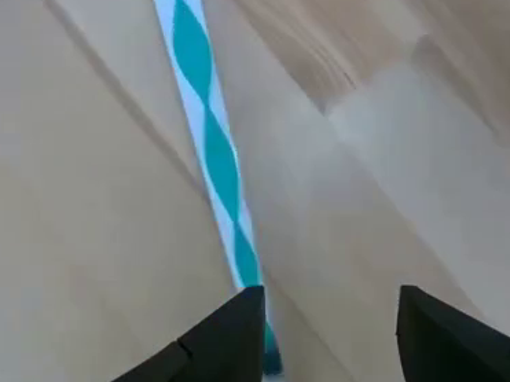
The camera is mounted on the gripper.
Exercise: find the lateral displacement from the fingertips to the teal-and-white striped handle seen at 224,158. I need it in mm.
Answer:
It comes to 32 millimetres left.
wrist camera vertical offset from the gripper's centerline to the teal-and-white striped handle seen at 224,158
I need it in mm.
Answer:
That's 27 millimetres up, gripper frame.
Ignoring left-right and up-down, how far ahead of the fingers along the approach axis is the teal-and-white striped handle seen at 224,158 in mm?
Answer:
Around 43 millimetres to go.
